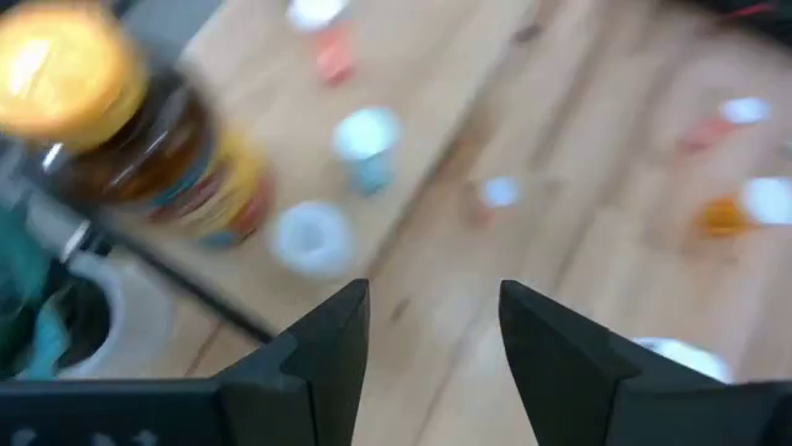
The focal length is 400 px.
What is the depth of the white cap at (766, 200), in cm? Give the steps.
Physical span: about 4.1 cm
Edges: (766, 177), (766, 223)
Span in pixels = 223 - 177 = 46 px
Distance from the camera = focal length * physical span / span in pixels = 400 * 4.1 / 46 = 35.7 cm
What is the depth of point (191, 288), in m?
0.23
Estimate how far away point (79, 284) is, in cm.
30.1
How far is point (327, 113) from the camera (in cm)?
26.8
